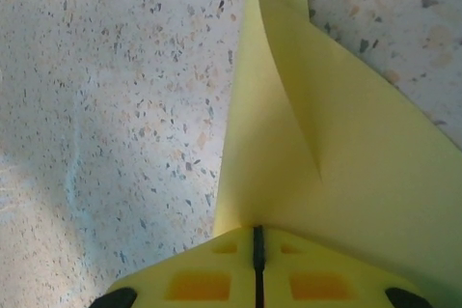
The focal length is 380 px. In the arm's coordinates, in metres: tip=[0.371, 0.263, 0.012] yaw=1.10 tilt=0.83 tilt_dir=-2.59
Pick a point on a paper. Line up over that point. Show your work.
Paper: pixel (330, 134)
Going straight down, the gripper lands at: (271, 242)
Offset right in the image ≈ 0.020 m
Offset up in the image ≈ 0.031 m
Image right, in the arm's axes = (cos(yaw), sin(yaw)) = (cos(1.10), sin(1.10)) = (0.454, 0.891)
Image up, in the arm's axes = (-sin(yaw), cos(yaw)) = (-0.891, 0.454)
Move = offset right × image right + offset up × image up = 0.020 × (0.454, 0.891) + 0.031 × (-0.891, 0.454) = (-0.019, 0.032) m
Goal = tip + move = (0.371, 0.263) + (-0.019, 0.032) = (0.352, 0.295) m
Distance to move = √((-0.019)² + 0.032²) = 0.037 m
Lined up before moving (within 0.02 m)? 0.037 ≥ 0.02, so no
